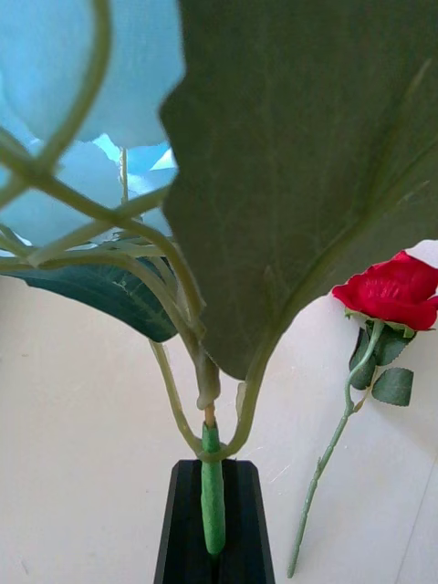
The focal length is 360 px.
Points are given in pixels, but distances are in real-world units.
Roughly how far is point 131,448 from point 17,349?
13.4 centimetres

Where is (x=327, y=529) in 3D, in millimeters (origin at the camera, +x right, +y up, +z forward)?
(103, -223, 331)

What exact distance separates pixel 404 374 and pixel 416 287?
76 millimetres

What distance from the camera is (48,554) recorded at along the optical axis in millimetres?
311

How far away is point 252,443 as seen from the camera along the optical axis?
0.329 meters

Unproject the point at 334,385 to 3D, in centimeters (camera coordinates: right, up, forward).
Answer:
(11.1, -8.8, 33.7)

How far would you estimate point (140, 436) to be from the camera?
0.321 m

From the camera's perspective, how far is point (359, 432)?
1.107 ft

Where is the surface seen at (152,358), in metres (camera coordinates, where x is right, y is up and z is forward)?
(-0.058, -0.060, 0.325)

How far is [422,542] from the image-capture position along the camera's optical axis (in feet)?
1.109

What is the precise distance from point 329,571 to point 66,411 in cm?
28.5

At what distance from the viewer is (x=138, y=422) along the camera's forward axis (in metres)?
0.321

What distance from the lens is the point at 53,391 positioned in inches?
12.46

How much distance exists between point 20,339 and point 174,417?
15.3 cm

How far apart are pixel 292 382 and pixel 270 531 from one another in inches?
5.42

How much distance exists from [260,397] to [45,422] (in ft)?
0.637

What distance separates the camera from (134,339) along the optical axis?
32.4cm

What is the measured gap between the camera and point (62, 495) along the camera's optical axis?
0.314 meters
